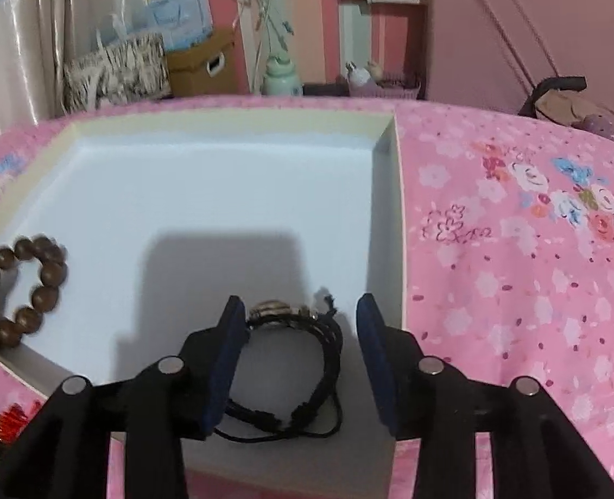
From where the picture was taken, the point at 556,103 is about 61.0 cm away.
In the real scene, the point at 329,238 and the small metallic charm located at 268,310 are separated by 6.8 cm, point to point.
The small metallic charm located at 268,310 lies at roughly 15.2 cm from the camera.
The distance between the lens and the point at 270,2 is 72.1 cm.
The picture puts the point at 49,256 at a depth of 18.2 cm.
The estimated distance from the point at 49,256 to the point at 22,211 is 10.6 cm.
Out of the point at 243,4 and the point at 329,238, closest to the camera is the point at 329,238.
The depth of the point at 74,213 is 22.9 cm.
